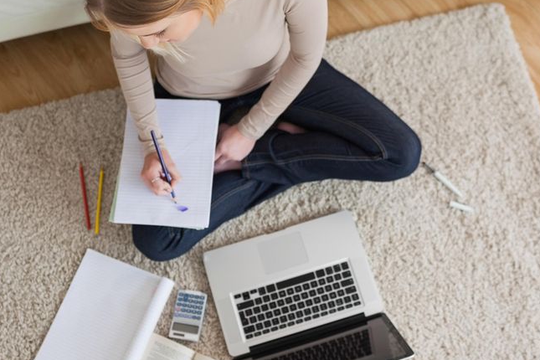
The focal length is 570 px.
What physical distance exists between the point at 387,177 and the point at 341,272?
0.25 metres

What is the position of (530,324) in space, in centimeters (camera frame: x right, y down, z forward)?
(60, 33, 135)

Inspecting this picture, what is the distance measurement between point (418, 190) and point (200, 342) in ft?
2.11

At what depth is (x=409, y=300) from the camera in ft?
4.47

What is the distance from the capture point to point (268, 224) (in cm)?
140

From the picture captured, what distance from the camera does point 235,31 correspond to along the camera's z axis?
3.23 feet

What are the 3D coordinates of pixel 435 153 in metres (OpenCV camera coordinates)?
(0.42, -0.07, 1.45)

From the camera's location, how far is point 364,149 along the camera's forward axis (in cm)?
126

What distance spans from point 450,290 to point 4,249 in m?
1.08

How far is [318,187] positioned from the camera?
1423 millimetres

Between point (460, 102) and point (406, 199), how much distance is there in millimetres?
298

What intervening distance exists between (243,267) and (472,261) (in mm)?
550

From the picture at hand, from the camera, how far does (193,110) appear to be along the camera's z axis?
48.5 inches

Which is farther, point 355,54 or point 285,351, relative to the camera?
point 355,54

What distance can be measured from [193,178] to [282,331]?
0.40 m

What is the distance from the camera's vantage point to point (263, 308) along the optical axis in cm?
131

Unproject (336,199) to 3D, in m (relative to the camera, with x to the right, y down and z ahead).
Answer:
(0.16, 0.05, 1.42)

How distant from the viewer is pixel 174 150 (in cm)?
122

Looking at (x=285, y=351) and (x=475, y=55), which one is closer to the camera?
(x=285, y=351)

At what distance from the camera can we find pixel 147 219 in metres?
1.20
